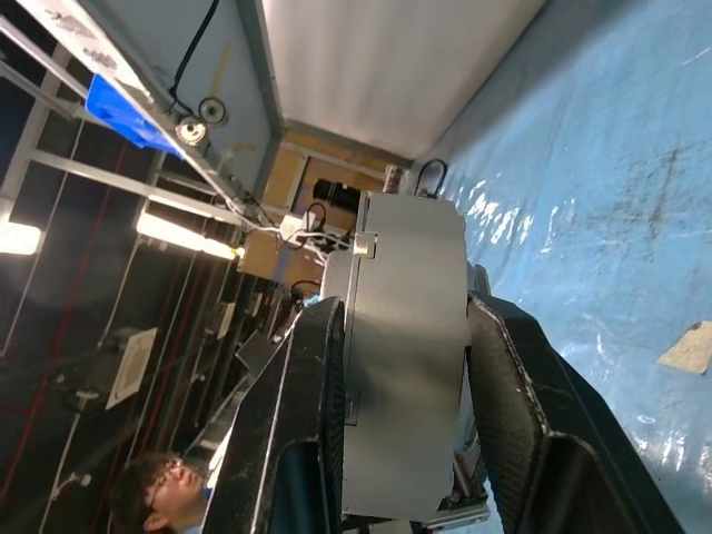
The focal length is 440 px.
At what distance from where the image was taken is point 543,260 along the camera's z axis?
366mm

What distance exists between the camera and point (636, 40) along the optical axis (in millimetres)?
340

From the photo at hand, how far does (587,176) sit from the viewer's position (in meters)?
0.34

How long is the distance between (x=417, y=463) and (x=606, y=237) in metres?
0.26

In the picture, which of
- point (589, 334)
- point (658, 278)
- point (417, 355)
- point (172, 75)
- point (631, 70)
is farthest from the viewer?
point (172, 75)

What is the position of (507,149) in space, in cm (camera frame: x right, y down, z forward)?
(19.8, -15.3, 55.4)

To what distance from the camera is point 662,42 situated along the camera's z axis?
30.7cm

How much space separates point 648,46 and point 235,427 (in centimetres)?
40.0

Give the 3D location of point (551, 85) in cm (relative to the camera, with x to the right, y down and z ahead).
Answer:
(22.3, -20.7, 48.6)

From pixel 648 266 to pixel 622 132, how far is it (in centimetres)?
12.4

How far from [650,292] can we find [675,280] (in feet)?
0.05

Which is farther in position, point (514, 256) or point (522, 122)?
point (522, 122)

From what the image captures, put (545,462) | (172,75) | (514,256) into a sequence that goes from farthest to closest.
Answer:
1. (172,75)
2. (514,256)
3. (545,462)

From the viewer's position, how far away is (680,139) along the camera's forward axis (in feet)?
0.84

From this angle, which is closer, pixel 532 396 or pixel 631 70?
pixel 532 396

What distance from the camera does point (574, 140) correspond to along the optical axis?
38.6 centimetres

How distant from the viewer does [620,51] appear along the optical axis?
1.181 feet

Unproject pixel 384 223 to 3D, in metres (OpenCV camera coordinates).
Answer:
(0.008, -0.011, 0.102)

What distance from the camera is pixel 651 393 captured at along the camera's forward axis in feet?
0.70

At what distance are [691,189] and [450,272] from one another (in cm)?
22.0

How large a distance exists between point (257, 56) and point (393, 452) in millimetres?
792

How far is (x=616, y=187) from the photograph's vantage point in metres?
0.30
